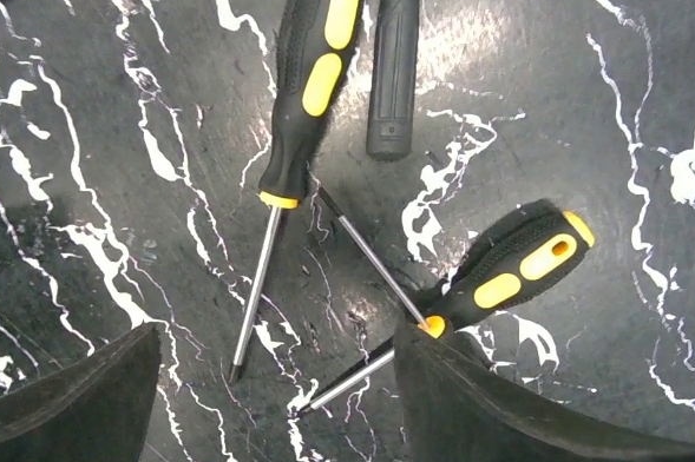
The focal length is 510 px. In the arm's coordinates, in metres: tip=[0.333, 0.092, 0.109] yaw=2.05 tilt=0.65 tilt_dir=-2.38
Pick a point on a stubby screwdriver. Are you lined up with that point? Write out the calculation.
Stubby screwdriver: pixel (536, 255)
Spot straight below the gripper: (318, 259)
Gap right in the image ≈ 0.089 m
Gap up in the image ≈ 0.011 m
Image right, in the arm's axes = (cos(yaw), sin(yaw)) = (cos(2.05), sin(2.05)) = (-0.461, 0.887)
Image up, in the arm's axes = (-sin(yaw), cos(yaw)) = (-0.887, -0.461)
Move = gap right × image right + gap up × image up = 0.089 × (-0.461, 0.887) + 0.011 × (-0.887, -0.461) = (-0.051, 0.074) m
New position = tip + move = (0.333, 0.092) + (-0.051, 0.074) = (0.282, 0.166) m
Distance to move = √((-0.051)² + 0.074²) = 0.090 m
Lined up (within 0.02 m)? 0.090 ≥ 0.02, so no
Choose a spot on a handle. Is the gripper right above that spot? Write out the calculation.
Handle: pixel (397, 33)
Spot straight below the gripper: (318, 259)
Gap right in the image ≈ 0.032 m
Gap up in the image ≈ 0.096 m
Image right, in the arm's axes = (cos(yaw), sin(yaw)) = (cos(2.05), sin(2.05)) = (-0.461, 0.887)
Image up, in the arm's axes = (-sin(yaw), cos(yaw)) = (-0.887, -0.461)
Move = gap right × image right + gap up × image up = 0.032 × (-0.461, 0.887) + 0.096 × (-0.887, -0.461) = (-0.100, -0.016) m
New position = tip + move = (0.333, 0.092) + (-0.100, -0.016) = (0.233, 0.076) m
Distance to move = √((-0.100)² + (-0.016)²) = 0.101 m
Lined up (within 0.02 m)? 0.101 ≥ 0.02, so no
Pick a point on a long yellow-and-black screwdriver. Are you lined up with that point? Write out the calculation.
Long yellow-and-black screwdriver: pixel (316, 34)
Spot straight below the gripper: (318, 259)
Gap right in the image ≈ 0.002 m
Gap up in the image ≈ 0.093 m
Image right, in the arm's axes = (cos(yaw), sin(yaw)) = (cos(2.05), sin(2.05)) = (-0.461, 0.887)
Image up, in the arm's axes = (-sin(yaw), cos(yaw)) = (-0.887, -0.461)
Move = gap right × image right + gap up × image up = 0.002 × (-0.461, 0.887) + 0.093 × (-0.887, -0.461) = (-0.083, -0.041) m
New position = tip + move = (0.333, 0.092) + (-0.083, -0.041) = (0.250, 0.051) m
Distance to move = √((-0.083)² + (-0.041)²) = 0.093 m
Lined up (within 0.02 m)? 0.093 ≥ 0.02, so no
